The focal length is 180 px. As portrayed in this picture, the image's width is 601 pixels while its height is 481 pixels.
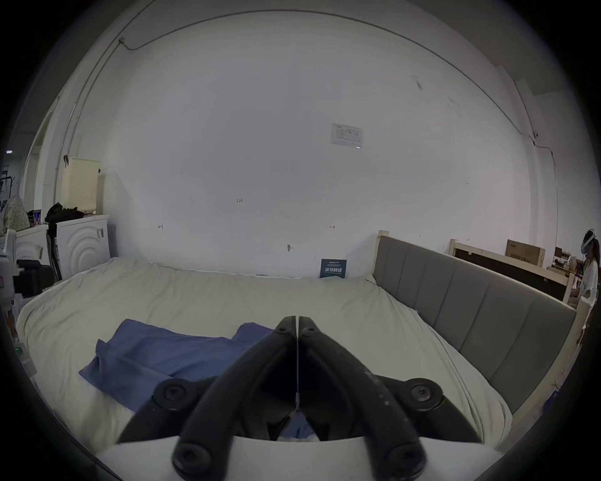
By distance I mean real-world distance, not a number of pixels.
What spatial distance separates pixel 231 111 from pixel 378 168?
43.45 inches

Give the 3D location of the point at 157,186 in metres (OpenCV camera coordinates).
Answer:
(-1.058, -0.401, 1.000)

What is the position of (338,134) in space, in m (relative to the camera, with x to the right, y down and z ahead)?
(0.258, -0.722, 1.047)

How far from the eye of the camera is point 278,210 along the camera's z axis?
1107mm

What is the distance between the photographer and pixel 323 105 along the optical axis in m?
0.998

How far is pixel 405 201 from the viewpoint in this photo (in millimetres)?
1156

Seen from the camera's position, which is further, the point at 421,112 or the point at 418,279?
the point at 421,112

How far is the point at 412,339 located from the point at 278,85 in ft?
5.292

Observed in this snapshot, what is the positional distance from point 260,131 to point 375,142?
798mm

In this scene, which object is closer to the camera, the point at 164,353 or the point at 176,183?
the point at 164,353

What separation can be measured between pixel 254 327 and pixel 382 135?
139.6cm

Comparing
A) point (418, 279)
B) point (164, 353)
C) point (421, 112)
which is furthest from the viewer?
point (421, 112)

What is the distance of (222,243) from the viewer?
1.109 meters

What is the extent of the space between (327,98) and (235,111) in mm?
651

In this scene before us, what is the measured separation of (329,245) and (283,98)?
1.083 meters

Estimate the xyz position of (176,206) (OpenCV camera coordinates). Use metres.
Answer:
(-0.878, -0.241, 1.041)

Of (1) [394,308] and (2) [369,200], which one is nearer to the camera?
(1) [394,308]

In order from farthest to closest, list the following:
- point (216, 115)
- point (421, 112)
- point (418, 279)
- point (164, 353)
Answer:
point (421, 112), point (216, 115), point (418, 279), point (164, 353)

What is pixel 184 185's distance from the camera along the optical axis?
1020mm

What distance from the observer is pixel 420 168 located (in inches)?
44.10

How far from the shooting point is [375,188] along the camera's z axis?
112.8cm

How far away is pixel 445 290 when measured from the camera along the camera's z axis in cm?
48.6

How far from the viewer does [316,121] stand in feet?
3.344
